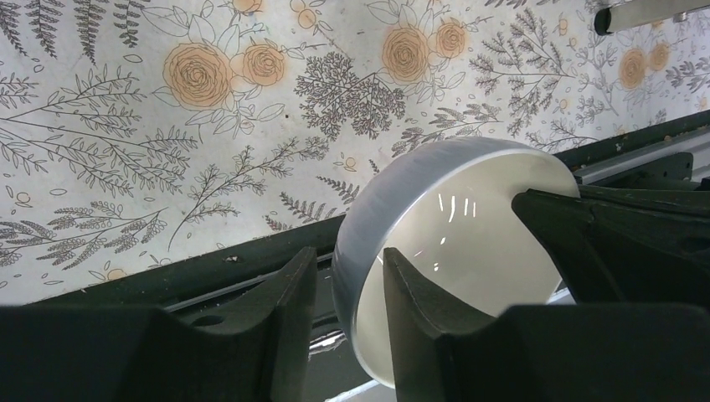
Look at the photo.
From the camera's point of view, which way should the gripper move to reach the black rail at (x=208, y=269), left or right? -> Left.
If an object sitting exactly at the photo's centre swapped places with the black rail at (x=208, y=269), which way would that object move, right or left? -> Left.
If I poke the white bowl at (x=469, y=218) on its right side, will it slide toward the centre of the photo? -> Yes.
